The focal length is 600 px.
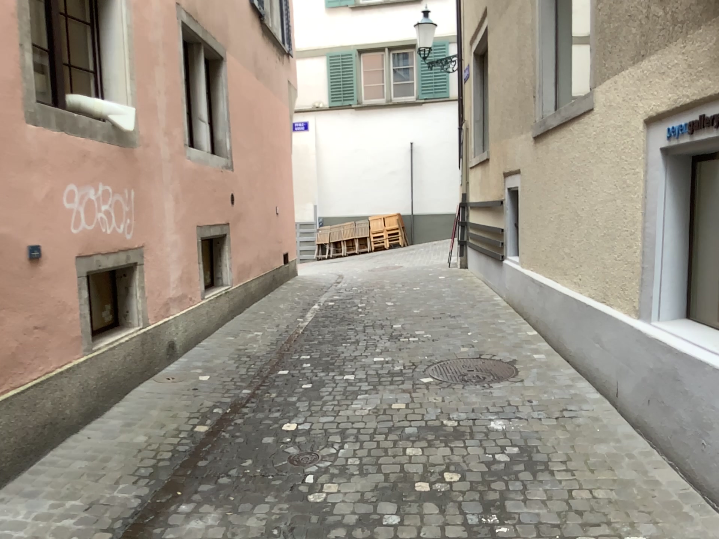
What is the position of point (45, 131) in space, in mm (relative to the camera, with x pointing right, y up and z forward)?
(-1851, 827, 3570)

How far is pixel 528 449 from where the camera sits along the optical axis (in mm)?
3340

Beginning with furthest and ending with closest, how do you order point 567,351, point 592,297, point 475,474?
point 567,351, point 592,297, point 475,474

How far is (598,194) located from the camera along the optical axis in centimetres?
423

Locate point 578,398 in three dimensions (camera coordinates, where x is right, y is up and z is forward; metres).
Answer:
(1.53, -0.87, 4.03)

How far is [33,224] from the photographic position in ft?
11.4

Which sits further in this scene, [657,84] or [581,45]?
[581,45]

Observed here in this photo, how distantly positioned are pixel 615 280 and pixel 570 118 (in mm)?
1530

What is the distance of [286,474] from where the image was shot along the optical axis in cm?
325

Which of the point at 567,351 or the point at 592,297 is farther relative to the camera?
the point at 567,351

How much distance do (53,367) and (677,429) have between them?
11.5 ft

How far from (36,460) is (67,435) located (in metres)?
0.31

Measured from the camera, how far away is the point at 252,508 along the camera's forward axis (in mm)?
2900

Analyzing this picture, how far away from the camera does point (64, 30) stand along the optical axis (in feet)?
13.5

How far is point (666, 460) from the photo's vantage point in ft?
10.1

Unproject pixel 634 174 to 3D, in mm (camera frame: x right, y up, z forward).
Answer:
(1685, 574, 3566)

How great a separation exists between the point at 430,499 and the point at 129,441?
76.9 inches

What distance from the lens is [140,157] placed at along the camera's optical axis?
487cm

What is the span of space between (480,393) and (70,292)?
284 centimetres

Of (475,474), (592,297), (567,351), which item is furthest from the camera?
(567,351)

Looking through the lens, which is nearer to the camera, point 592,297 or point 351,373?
point 592,297

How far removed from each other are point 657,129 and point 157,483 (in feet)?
10.9

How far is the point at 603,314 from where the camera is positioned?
406 centimetres
